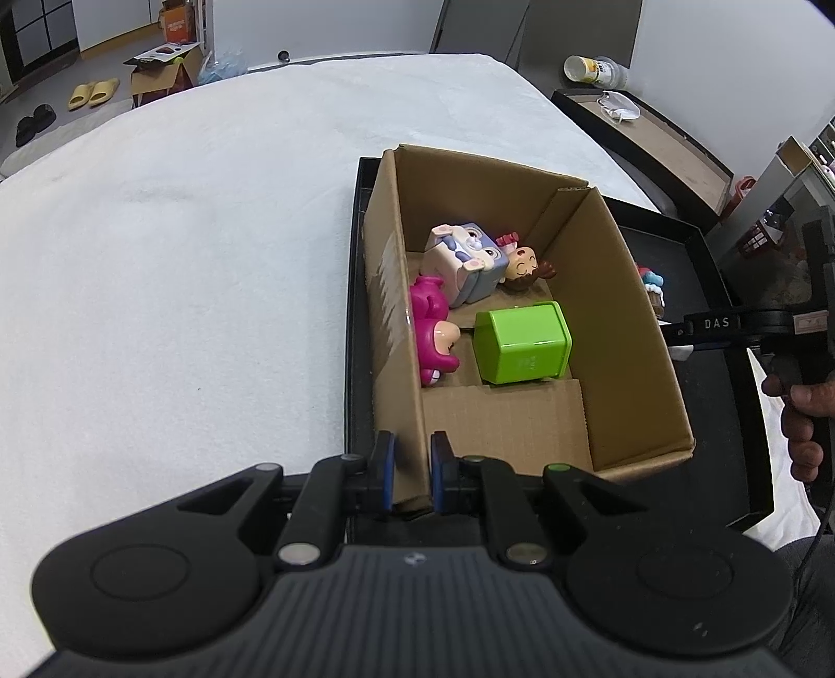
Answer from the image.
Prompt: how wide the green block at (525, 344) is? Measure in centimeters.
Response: 6.4 cm.

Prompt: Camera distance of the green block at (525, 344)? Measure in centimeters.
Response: 22.6 cm.

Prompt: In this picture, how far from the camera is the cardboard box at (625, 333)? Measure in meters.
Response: 0.218 m.

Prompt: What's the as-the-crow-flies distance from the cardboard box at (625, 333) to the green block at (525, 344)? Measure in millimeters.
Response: 67 mm.

